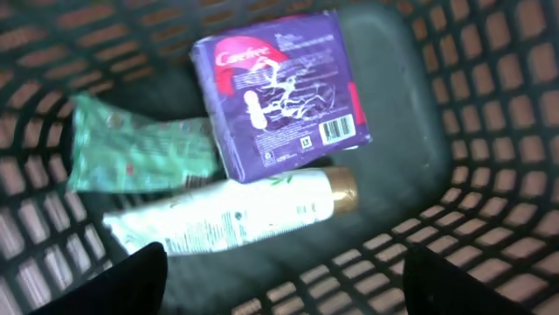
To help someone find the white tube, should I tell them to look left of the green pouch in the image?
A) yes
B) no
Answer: B
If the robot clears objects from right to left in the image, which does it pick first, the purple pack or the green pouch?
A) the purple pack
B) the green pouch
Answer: A
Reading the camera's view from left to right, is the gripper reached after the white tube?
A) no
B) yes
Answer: B
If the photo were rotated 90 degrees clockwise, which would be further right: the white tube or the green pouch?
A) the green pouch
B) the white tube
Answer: A
